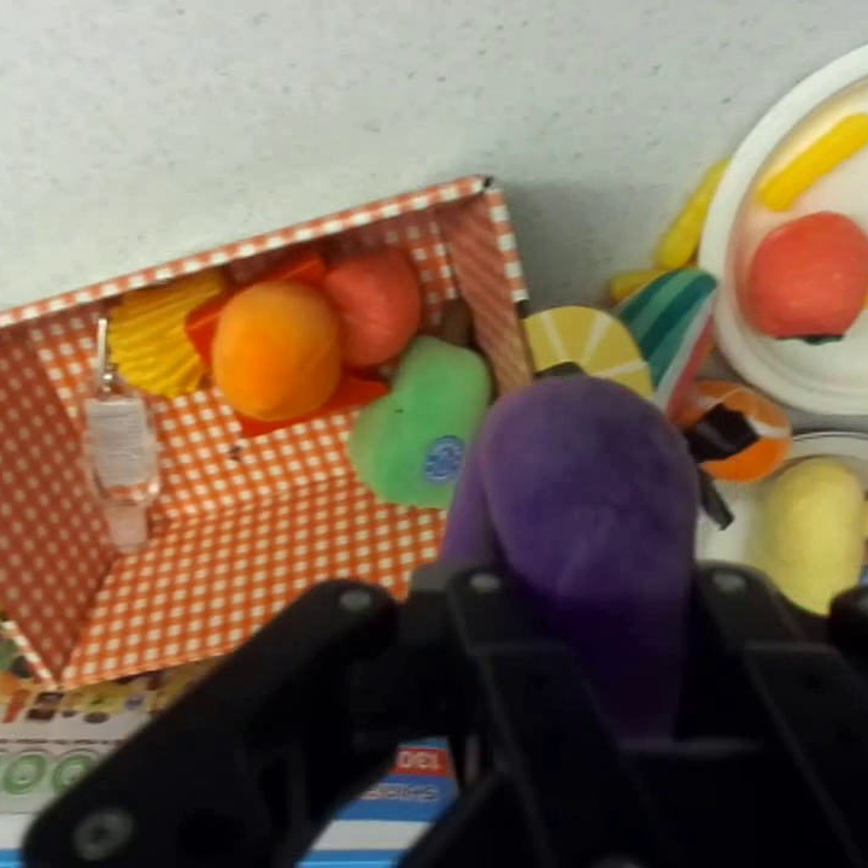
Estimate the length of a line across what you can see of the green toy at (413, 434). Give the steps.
Actual size ~ 7.8 cm
Edges: (387, 502), (449, 342)
Apparent size = sqrt((449 - 387)**2 + (502 - 342)**2) = 172 px
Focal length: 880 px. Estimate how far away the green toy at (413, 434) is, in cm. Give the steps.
Depth = focal length * actual size / apparent size = 880 * 7.8 / 172 = 39.9 cm
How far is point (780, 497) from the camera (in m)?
0.45
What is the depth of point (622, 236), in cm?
41.0
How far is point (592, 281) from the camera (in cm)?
42.1
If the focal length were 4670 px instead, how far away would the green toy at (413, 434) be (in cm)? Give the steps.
Depth = focal length * actual size / apparent size = 4670 * 7.8 / 172 = 211.8 cm
